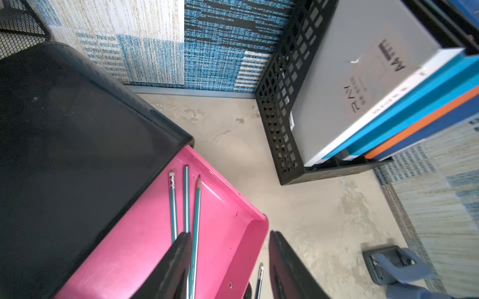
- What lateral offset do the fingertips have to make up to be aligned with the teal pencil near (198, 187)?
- Around 43 mm to the left.
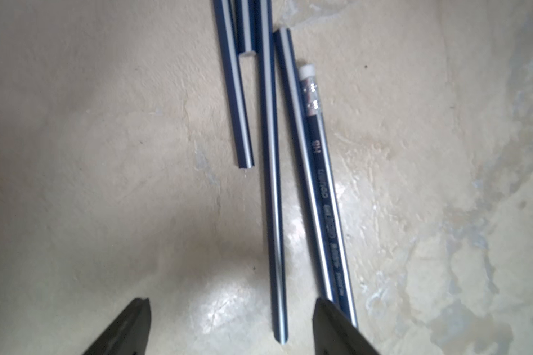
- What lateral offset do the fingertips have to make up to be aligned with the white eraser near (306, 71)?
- Around 28 mm to the right.
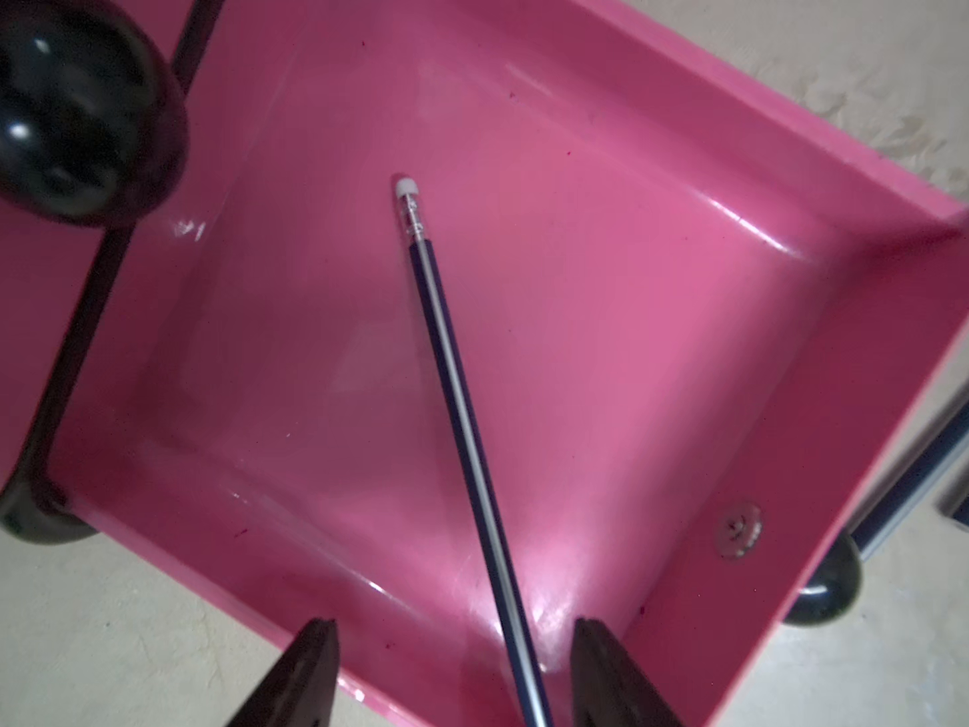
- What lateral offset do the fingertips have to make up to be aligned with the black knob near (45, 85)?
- Around 54 mm to the left.
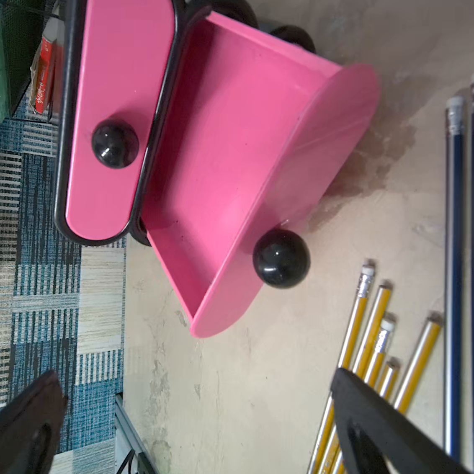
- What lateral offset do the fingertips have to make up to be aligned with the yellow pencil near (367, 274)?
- Around 114 mm to the right.
